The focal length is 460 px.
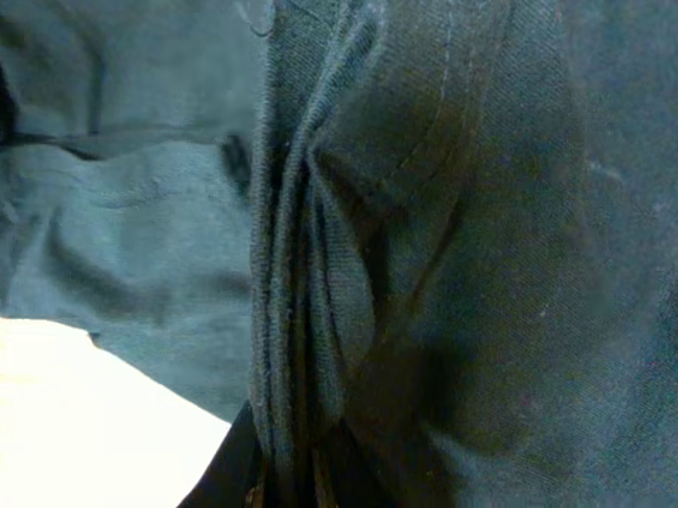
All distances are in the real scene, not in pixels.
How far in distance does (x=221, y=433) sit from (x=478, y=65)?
6.30 inches

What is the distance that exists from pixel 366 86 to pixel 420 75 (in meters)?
0.015

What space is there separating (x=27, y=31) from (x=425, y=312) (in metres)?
0.175

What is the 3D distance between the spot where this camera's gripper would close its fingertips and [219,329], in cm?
7.1

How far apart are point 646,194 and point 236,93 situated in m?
0.122

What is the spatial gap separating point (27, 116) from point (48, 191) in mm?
30

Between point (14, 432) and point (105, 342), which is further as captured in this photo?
point (14, 432)

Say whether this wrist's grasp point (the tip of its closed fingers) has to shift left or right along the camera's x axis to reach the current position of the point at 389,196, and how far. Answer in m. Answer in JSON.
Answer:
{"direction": "right", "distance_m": 0.024}

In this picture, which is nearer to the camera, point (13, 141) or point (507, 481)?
point (507, 481)

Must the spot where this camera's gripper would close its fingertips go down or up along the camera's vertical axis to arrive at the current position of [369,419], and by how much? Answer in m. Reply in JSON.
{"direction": "down", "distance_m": 0.020}

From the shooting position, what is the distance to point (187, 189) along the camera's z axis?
0.497 ft

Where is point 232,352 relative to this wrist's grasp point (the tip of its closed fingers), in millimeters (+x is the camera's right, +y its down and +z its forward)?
(-29, 2, 71)

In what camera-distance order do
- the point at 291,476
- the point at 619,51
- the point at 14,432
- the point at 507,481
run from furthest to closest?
the point at 14,432 → the point at 507,481 → the point at 619,51 → the point at 291,476

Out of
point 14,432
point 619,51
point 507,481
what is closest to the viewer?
point 619,51

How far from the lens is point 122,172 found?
0.147m

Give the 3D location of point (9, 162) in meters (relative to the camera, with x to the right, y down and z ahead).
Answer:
(-0.134, -0.037, 0.172)

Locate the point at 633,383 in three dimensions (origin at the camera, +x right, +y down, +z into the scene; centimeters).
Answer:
(7.9, 3.5, 13.2)

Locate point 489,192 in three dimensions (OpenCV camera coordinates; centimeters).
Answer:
(4.3, -1.8, 13.7)

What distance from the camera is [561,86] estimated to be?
0.418 ft

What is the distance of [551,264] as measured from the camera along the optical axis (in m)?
0.136

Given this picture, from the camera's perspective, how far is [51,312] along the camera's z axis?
0.166 m

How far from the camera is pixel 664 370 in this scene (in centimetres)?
13.0

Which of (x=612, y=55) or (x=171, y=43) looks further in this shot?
(x=171, y=43)

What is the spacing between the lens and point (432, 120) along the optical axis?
132 mm

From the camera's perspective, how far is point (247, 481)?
0.061 metres

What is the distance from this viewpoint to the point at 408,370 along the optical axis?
149mm

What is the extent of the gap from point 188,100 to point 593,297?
0.459 ft
